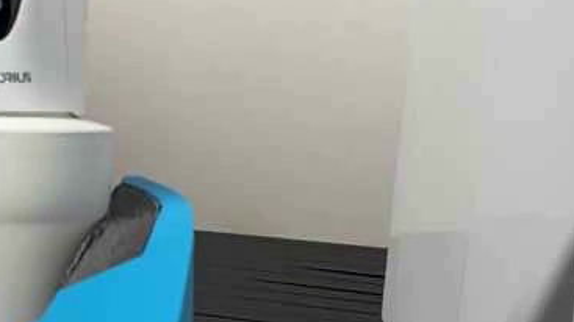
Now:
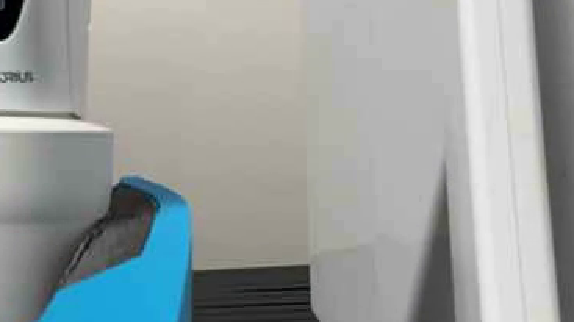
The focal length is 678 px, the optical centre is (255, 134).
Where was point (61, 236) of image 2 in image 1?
moved
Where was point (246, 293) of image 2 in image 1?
[313, 271]
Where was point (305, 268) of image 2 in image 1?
[382, 251]
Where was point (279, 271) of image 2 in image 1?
[352, 251]
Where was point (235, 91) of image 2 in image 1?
[328, 48]
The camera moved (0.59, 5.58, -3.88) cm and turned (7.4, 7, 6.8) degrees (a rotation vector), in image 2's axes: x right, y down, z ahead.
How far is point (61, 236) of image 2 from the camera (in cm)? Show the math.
In image 1: it moved, so can't triangulate
Estimated depth ~ 11.0 cm
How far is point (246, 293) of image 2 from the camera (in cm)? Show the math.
In image 1: (313, 271)
Lens distortion: small
Corrected for the turn = (313, 271) rotated by (-7.4, -7, -6.8) degrees = (252, 361)
Shift in y = 361 - 293 = 68 px
Pixels from centre = 361 - 134 = 227 px
Depth = (focal length * move down - pixels from centre * move ahead) / shift = (678 * 5.58 - 227 * (-3.88)) / 68 = (3783.24 - (-880.76)) / 68 = 4664 / 68 = 68.6 cm
